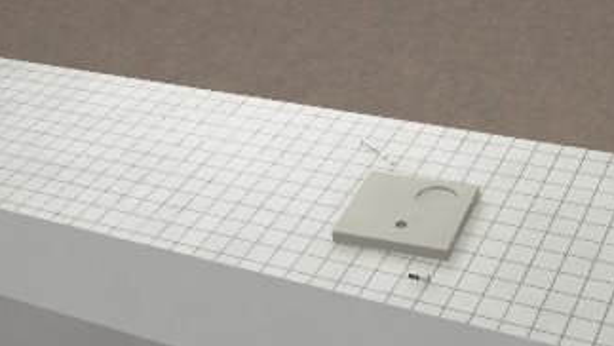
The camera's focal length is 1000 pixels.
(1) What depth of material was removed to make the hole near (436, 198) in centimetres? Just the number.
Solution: 0.3
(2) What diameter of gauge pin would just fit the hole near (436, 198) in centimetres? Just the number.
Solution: 4.0
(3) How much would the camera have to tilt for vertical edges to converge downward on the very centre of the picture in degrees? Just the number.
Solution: 56
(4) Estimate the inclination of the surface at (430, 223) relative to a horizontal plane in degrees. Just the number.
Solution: 0
